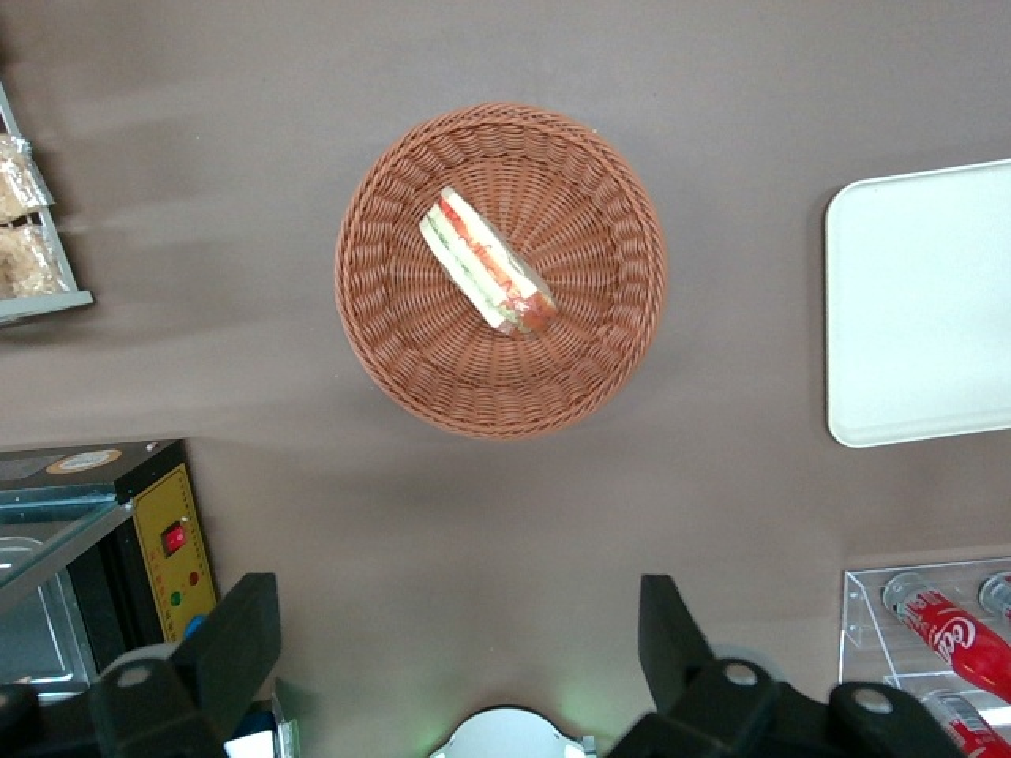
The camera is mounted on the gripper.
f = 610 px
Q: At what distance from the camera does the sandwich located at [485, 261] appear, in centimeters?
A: 49 centimeters
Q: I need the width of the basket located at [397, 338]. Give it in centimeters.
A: 29 centimeters
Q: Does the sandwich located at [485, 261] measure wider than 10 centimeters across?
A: No
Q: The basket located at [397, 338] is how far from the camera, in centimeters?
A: 59 centimeters
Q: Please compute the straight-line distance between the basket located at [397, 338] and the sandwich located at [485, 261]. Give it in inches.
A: 6 inches
